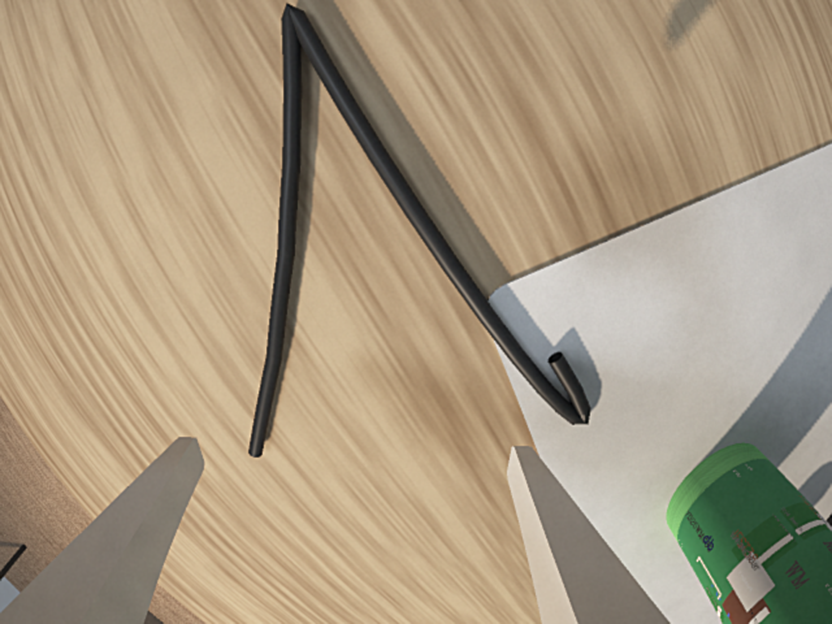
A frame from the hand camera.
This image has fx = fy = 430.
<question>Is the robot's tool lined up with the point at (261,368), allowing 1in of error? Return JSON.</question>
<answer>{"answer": false}</answer>
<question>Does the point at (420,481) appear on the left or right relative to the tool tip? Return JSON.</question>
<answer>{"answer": "right"}</answer>
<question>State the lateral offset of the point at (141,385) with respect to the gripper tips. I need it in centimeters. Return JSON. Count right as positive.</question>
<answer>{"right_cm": -10.6}</answer>
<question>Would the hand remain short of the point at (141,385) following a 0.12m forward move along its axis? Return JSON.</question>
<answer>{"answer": false}</answer>
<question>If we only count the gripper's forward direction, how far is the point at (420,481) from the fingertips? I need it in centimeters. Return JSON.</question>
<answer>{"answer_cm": 6.2}</answer>
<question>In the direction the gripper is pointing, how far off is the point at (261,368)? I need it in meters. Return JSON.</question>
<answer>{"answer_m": 0.070}</answer>
